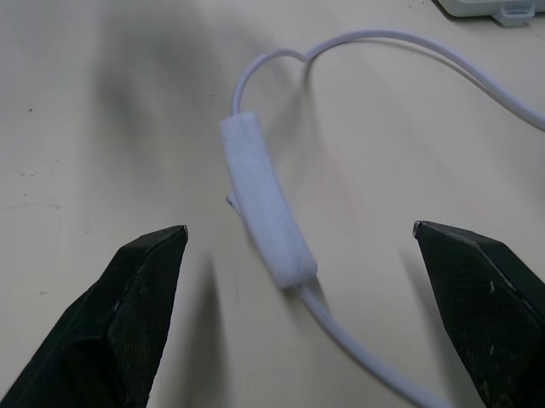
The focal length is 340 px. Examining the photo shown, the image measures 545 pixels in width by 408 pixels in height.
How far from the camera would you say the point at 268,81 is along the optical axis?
187 millimetres

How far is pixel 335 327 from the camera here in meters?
0.115

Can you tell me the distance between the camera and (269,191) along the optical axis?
0.112 m

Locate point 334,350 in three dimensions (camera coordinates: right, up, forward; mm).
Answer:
(22, -49, 112)

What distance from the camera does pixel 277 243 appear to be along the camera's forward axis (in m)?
0.109

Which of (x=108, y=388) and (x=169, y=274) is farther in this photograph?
(x=169, y=274)

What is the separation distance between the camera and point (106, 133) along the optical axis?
164 millimetres

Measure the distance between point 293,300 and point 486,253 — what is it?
67 millimetres

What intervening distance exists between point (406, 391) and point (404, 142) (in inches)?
4.38

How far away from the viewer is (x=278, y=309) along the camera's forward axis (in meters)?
0.119

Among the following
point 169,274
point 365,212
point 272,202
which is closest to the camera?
point 169,274

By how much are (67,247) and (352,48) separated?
0.189m

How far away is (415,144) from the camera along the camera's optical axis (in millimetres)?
165

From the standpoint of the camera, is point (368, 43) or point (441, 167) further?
point (368, 43)

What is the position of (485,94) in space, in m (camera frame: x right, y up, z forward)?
(0.123, 0.062, 0.187)

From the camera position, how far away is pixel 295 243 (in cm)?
11.0

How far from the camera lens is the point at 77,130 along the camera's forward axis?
0.164 metres

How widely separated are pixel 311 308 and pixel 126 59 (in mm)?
176

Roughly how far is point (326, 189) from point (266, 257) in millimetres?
52

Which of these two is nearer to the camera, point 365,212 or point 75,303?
point 75,303

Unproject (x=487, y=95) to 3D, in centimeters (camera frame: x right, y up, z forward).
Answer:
(12.3, 6.1, 18.7)

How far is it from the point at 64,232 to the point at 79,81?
9.6 centimetres

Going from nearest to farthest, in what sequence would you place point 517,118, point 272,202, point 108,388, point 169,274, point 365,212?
point 108,388, point 169,274, point 272,202, point 365,212, point 517,118
